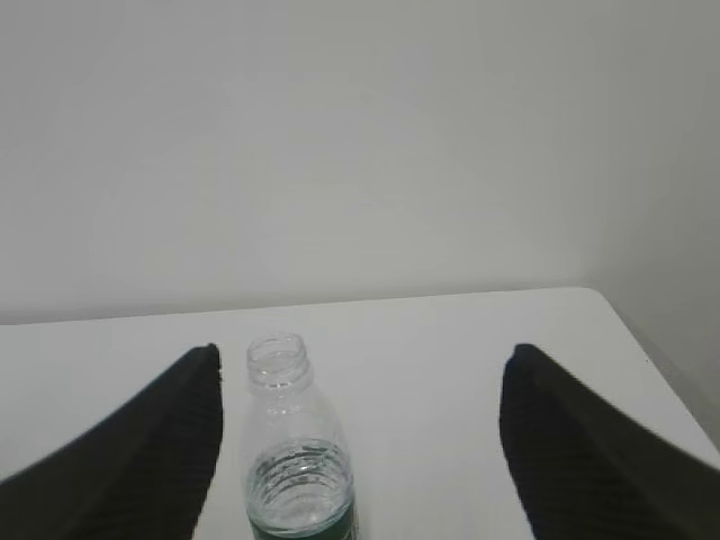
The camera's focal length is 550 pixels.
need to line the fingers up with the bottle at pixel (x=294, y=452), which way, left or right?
left

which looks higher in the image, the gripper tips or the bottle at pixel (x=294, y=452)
the gripper tips

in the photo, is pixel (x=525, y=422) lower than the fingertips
yes

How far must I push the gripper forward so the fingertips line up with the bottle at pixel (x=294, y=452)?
11.1 centimeters

